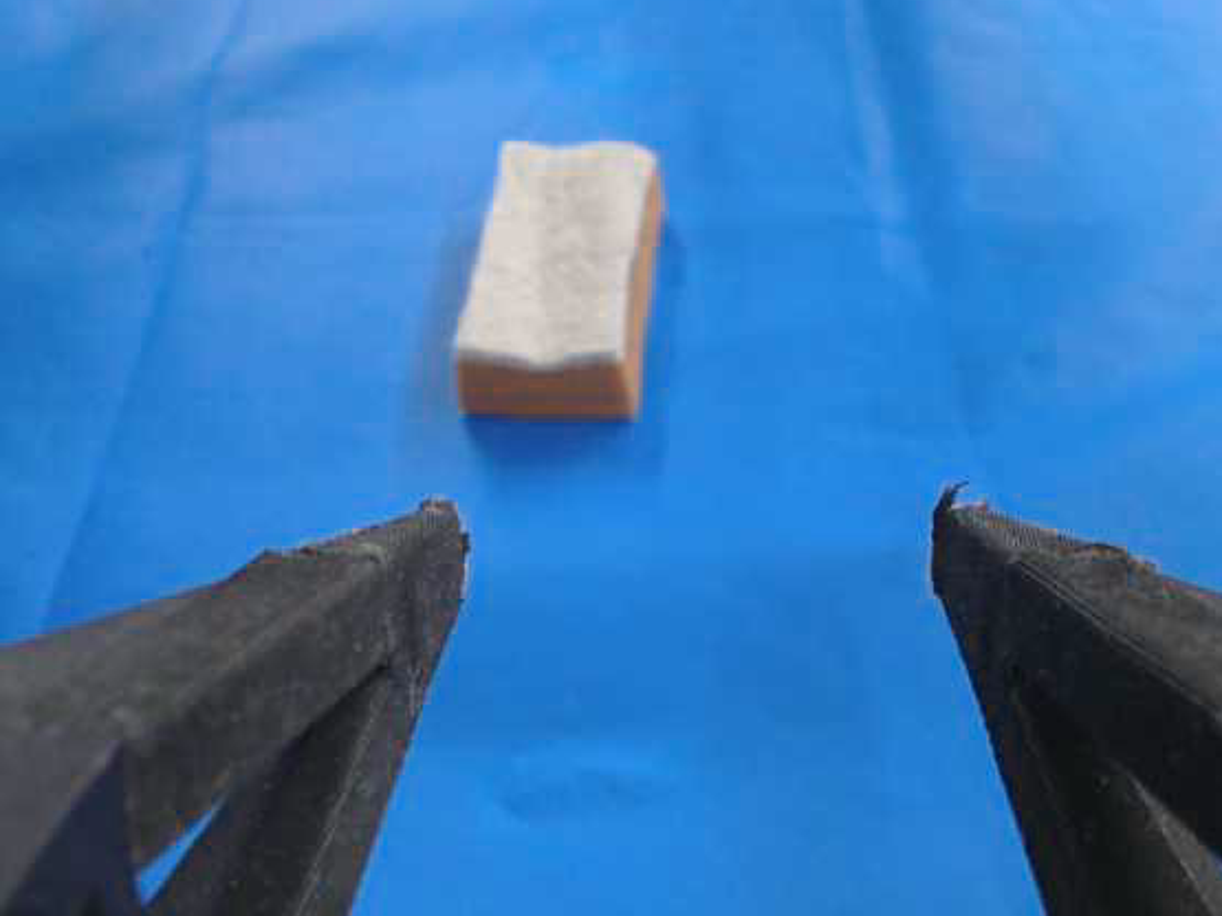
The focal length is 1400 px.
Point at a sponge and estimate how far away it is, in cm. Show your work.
Pixel: (551, 337)
Edge pixels: (475, 269), (650, 289)
Span in pixels = √((650 - 475)² + (289 - 269)²) = 176 px
Real span ≈ 6.0 cm
Depth = focal length · real span / span in pixels = 1400 · 6.0 / 176 = 47.7 cm
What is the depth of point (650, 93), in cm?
56.4
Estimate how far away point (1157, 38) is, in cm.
57.1
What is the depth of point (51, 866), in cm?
9.0
